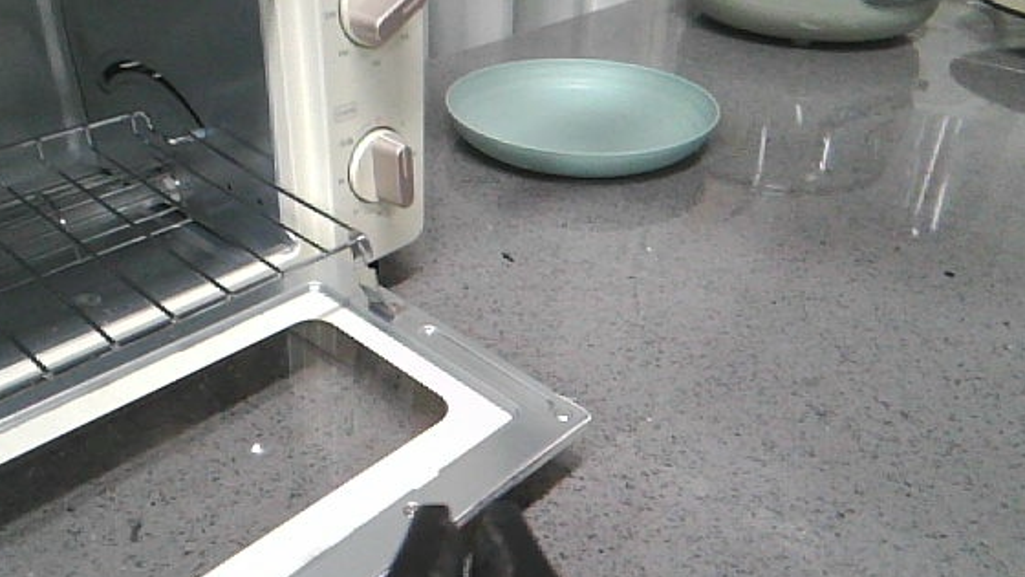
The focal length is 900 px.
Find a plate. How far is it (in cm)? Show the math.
Position in the image: (592, 119)
Edge pixels: (453, 118), (718, 118)
Apparent size = 718 − 453 = 265 px
Physical size ≈ 18.6 cm
Depth = focal length × physical size ÷ apparent size = 900 × 18.6 ÷ 265 = 63.2 cm
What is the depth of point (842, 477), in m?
0.36
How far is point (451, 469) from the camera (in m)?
0.32
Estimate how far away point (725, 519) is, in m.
0.34
